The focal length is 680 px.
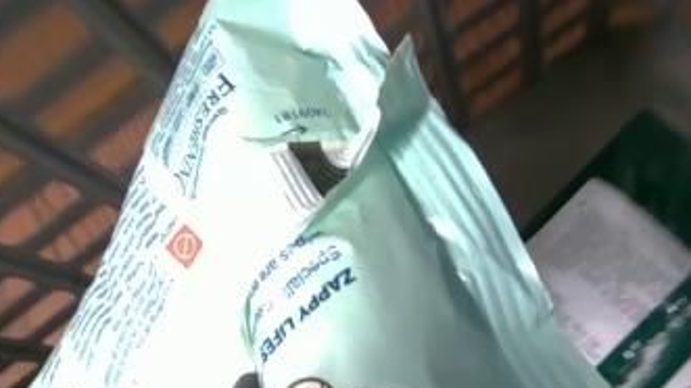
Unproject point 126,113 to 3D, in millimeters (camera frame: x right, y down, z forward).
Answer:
(-58, -21, 173)

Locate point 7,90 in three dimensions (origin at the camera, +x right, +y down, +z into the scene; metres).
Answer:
(-0.076, -0.023, 0.146)

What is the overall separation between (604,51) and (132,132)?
0.671 ft

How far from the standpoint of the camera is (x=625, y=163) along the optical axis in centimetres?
28.2

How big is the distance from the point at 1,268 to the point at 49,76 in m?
0.074

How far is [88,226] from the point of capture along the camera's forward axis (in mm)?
201

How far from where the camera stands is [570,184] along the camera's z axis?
0.284 m

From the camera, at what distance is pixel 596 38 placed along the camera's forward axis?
11.34 inches

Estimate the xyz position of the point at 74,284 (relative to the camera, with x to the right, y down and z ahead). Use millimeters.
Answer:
(-91, 30, 220)

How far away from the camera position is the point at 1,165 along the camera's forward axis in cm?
16.2

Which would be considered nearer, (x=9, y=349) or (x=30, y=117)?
(x=30, y=117)

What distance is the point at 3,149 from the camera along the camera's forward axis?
158 millimetres

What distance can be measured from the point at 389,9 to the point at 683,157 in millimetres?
149

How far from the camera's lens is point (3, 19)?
132mm

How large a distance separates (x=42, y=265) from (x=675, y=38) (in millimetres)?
258

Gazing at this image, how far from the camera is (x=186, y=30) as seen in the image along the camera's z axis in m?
0.163

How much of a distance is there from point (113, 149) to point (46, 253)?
1.75 inches

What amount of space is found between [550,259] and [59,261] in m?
0.184

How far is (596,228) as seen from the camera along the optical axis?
27.6 centimetres
